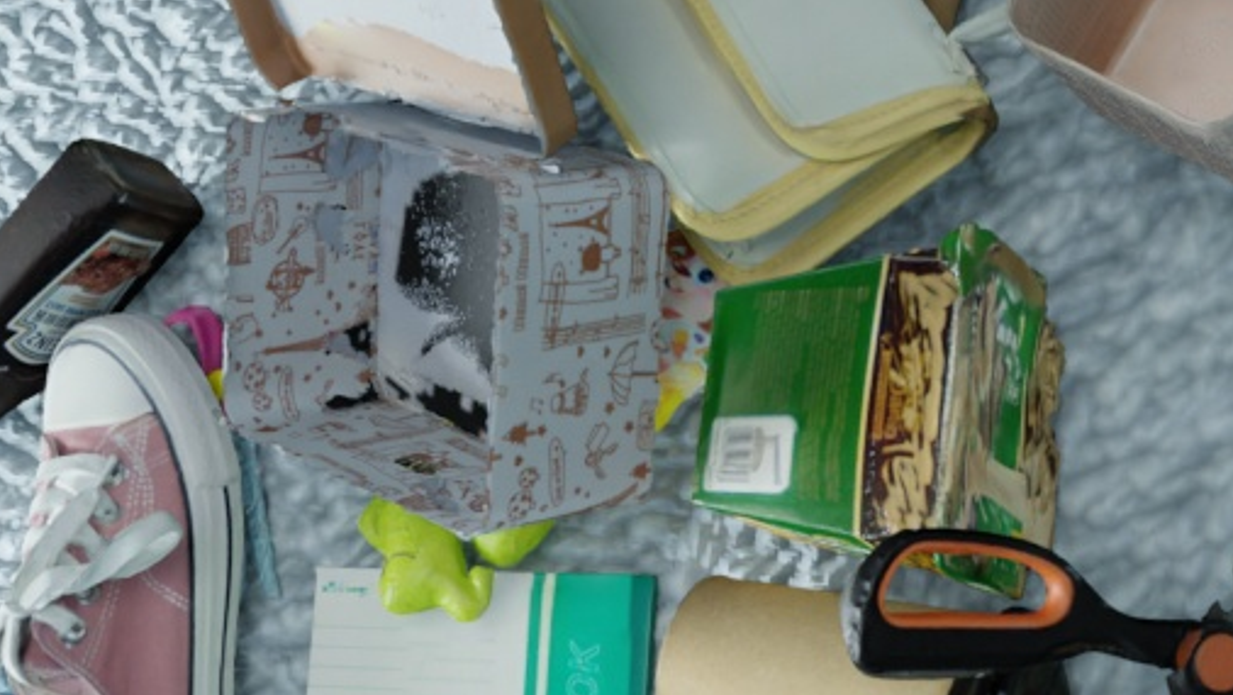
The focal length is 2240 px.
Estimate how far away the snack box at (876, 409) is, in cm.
78.9
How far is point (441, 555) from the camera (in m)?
0.866
